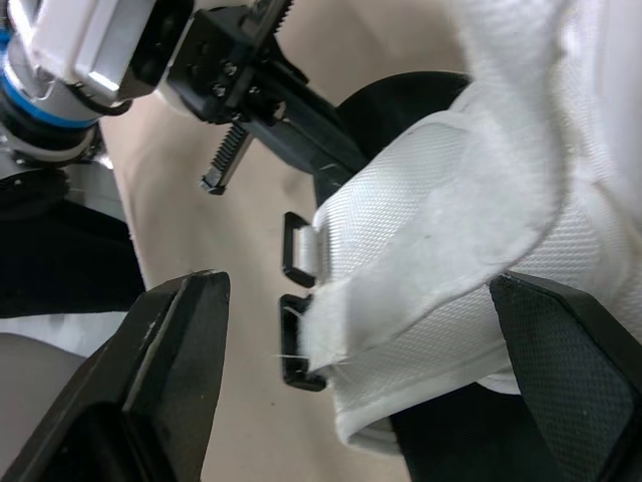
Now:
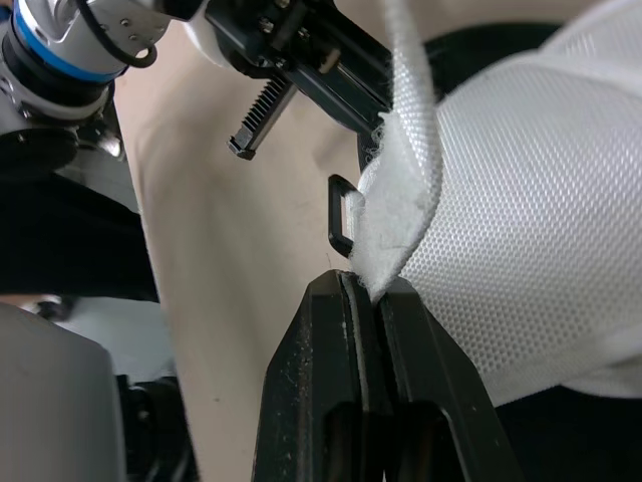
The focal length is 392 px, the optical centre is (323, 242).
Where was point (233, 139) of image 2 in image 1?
[204, 178]
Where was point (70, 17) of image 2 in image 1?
[51, 78]
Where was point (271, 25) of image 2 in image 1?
[223, 89]
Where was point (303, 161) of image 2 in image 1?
[273, 189]
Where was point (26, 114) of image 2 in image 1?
[20, 161]
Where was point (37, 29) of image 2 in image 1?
[22, 89]
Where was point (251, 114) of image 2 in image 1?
[218, 156]
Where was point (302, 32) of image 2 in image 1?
[252, 90]
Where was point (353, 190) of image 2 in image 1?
[307, 225]
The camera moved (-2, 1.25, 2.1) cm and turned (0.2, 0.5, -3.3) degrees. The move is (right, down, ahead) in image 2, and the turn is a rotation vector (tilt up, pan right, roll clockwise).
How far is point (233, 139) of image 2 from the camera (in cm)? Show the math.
Same point in image 1: (204, 178)
Lens distortion: small
Without the rotation = (204, 178) rotated by (-0.2, -0.5, 3.3) degrees = (204, 172)
Parallax in y = 172 - 139 = 33 px
Pixels from centre = 172 - 242 = -70 px
Depth = (focal length * move down - pixels from centre * move ahead) / parallax = (392 * 1.25 - (-70) * 2.1) / 33 = (490 - (-147)) / 33 = 637 / 33 = 19.3 cm
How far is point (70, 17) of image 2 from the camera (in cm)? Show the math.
Same point in image 1: (51, 78)
Lens distortion: small
Without the rotation = (51, 78) rotated by (-0.2, -0.5, 3.3) degrees = (56, 63)
Parallax in y = 63 - 17 = 46 px
Pixels from centre = 63 - 242 = -179 px
Depth = (focal length * move down - pixels from centre * move ahead) / parallax = (392 * 1.25 - (-179) * 2.1) / 46 = (490 - (-375.9)) / 46 = 865.9 / 46 = 18.8 cm
